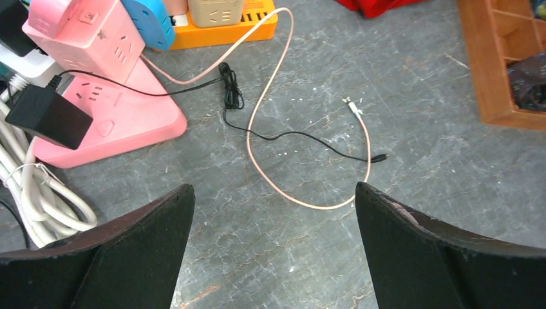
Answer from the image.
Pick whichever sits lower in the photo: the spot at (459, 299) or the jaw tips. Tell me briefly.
In the photo, the spot at (459, 299) appears lower than the jaw tips.
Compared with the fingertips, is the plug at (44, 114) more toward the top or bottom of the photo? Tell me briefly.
The plug at (44, 114) is nearer the top of the photo than the fingertips.
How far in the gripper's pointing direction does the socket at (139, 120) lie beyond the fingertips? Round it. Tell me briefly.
5 inches or so.
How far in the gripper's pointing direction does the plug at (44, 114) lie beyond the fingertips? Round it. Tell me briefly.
3 inches or so.
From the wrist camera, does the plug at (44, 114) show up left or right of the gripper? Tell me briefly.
That's left.
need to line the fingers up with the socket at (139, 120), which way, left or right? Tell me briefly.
Left, that's it.
